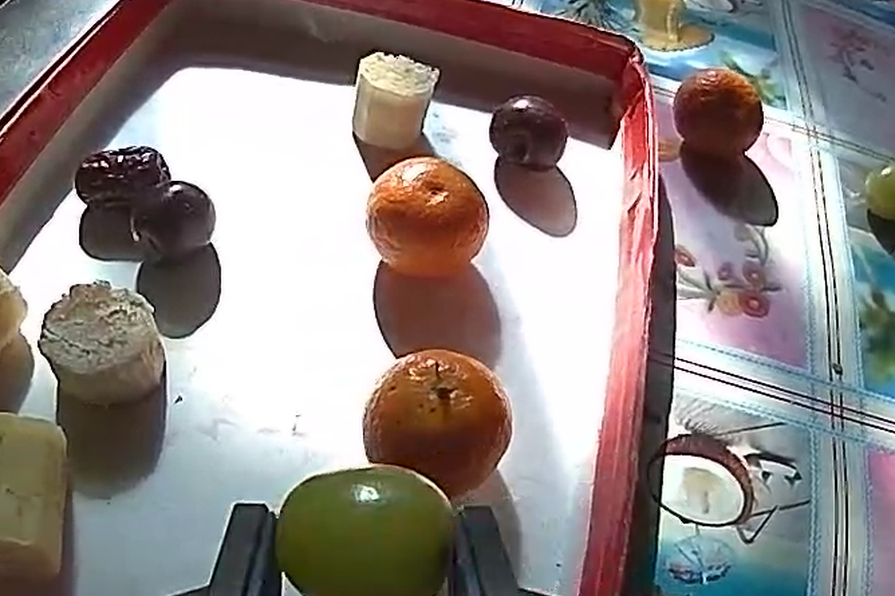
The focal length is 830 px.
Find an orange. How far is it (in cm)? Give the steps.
Position in the image: (436, 415)
Edges: (375, 387), (506, 449)
Size in pixels = √((506 - 375)² + (449 - 387)²) = 145 px
True size ≈ 3.5 cm
Depth = focal length × true size / size in pixels = 830 × 3.5 / 145 = 20.0 cm
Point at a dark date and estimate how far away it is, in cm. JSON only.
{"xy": [122, 174], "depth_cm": 25.7}
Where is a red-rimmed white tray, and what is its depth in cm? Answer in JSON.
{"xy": [227, 64], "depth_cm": 32.6}
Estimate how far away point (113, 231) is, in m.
0.26
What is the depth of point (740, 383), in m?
0.24
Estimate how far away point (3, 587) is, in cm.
18.6
